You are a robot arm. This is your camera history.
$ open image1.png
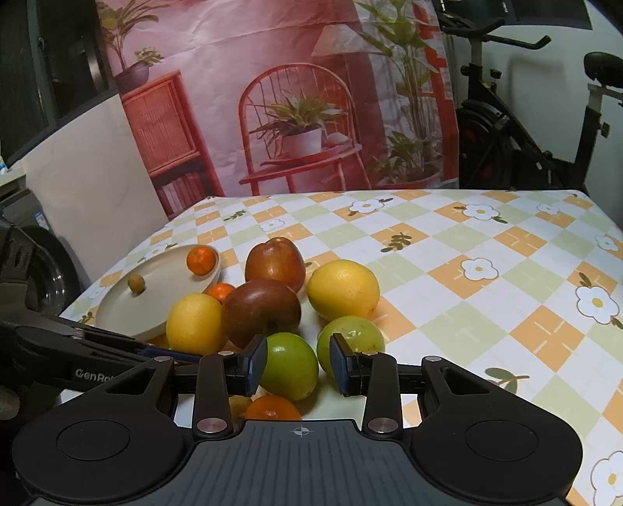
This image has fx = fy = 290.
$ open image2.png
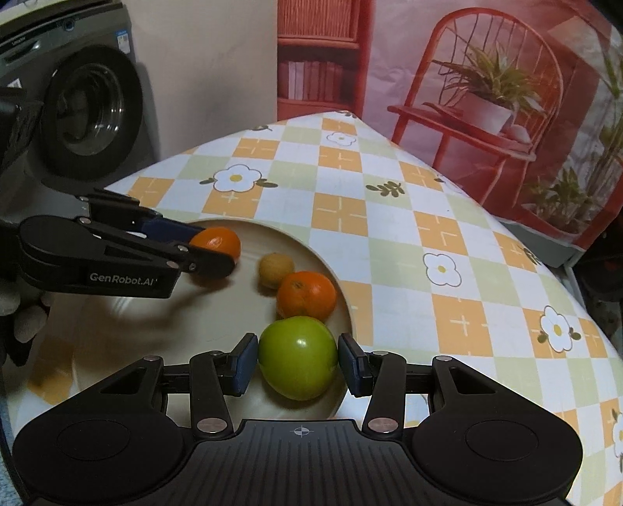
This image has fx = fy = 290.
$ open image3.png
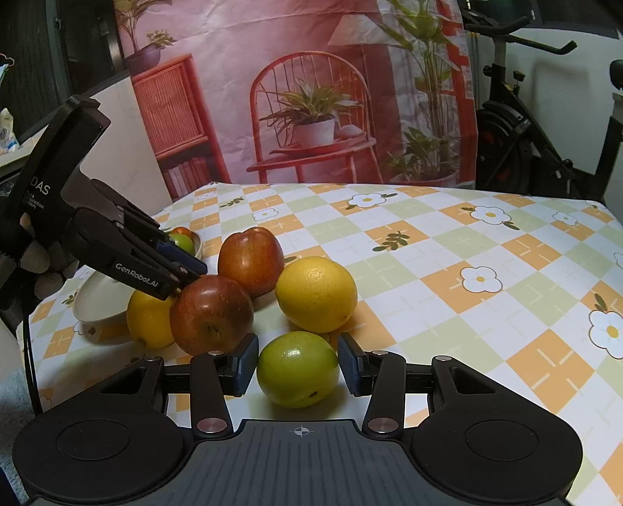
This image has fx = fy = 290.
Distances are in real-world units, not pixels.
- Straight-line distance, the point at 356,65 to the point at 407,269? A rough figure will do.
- 0.87 meters
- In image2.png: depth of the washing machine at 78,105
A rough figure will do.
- 0.71 meters
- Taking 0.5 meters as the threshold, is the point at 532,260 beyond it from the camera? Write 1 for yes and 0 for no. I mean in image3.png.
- 0
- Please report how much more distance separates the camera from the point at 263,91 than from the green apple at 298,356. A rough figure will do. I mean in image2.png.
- 0.75 meters
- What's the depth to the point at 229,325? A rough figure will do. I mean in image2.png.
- 0.20 meters
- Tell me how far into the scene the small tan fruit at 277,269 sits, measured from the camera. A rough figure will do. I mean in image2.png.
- 0.20 meters
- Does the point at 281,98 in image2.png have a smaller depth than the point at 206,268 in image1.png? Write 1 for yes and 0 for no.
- 0
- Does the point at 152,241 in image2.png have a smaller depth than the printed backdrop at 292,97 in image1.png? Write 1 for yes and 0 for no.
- 1
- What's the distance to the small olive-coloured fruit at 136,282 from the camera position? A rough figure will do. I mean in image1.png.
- 0.38 meters
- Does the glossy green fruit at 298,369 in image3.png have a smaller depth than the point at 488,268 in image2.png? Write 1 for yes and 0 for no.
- 1
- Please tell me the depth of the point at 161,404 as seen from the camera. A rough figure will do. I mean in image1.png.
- 0.07 meters
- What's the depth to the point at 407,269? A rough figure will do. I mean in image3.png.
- 0.26 meters
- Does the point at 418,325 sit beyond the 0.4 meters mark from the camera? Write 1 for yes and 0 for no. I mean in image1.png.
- 0
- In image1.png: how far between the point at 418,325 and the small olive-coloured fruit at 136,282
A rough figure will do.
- 0.37 meters
